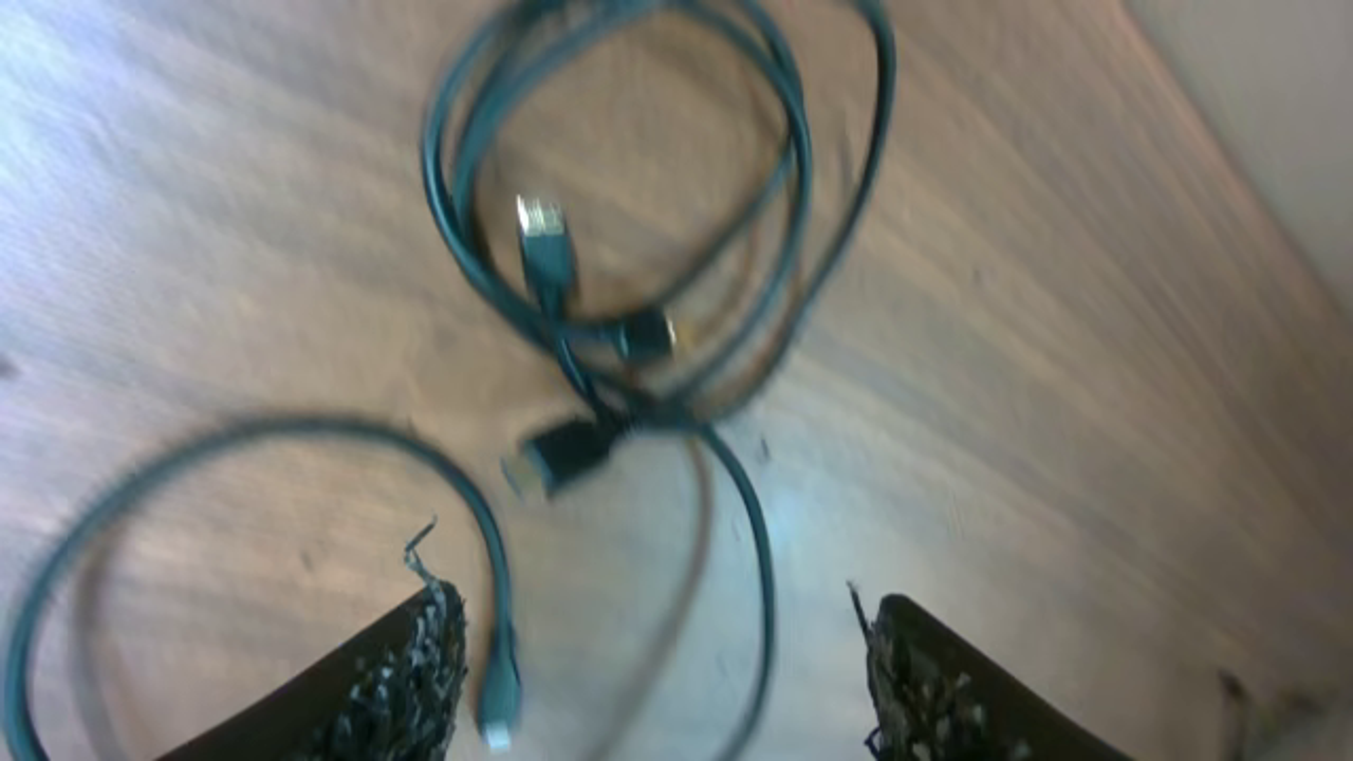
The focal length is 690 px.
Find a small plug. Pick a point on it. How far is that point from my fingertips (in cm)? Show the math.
Where the fingertips would meet: pixel (671, 625), depth: about 9.5 cm
Small plug: pixel (561, 453), depth: about 24.7 cm
Forward = object depth - fingertip depth = 24.7 - 9.5 = 15.2 cm
Right of the fingertips: about -4.1 cm
Down from the fingertips: about -0.8 cm
Distance = sqrt(forward^2 + right^2 + down^2) = sqrt(15.2^2 + (-4.1)^2 + (-0.8)^2) = 15.8 cm
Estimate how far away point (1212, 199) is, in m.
0.402
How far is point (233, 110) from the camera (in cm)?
18.5
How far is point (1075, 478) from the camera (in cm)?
39.2
